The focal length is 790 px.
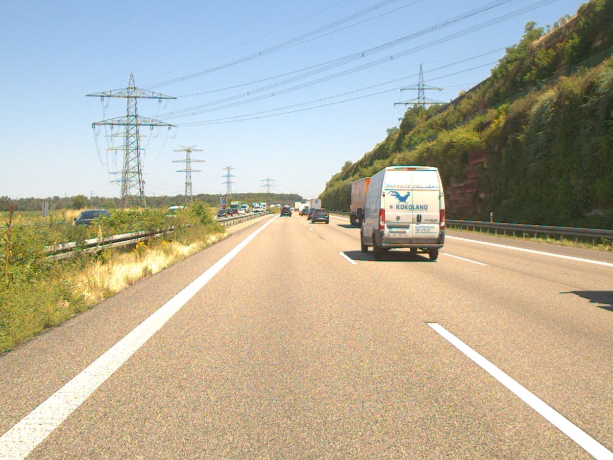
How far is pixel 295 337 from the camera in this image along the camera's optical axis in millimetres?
9323

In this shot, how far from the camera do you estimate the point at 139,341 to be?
8914 millimetres

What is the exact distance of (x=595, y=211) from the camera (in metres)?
41.6

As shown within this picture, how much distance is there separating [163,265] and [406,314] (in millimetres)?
9599

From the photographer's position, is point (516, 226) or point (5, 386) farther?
point (516, 226)

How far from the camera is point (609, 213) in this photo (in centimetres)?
3926

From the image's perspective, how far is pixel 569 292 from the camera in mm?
14912

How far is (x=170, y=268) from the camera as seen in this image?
19.4 meters

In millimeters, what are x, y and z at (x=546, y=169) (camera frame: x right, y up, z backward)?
(14953, 3583, -49500)

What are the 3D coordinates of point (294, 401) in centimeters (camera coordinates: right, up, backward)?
(-9, -128, -622)

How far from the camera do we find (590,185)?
138ft

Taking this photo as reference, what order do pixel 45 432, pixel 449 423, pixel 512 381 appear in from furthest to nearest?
pixel 512 381, pixel 449 423, pixel 45 432

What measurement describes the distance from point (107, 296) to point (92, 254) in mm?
4755

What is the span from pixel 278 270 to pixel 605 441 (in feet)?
46.7

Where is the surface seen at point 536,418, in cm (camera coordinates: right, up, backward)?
(169, -131, -589)

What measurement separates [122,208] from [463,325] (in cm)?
1476

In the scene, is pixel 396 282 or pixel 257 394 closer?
pixel 257 394

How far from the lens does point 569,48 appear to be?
62.8 meters

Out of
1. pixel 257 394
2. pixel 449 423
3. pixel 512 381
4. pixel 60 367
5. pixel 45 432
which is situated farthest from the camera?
pixel 60 367

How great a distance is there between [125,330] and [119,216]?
45.3ft

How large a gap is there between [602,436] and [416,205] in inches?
683

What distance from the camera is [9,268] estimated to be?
408 inches
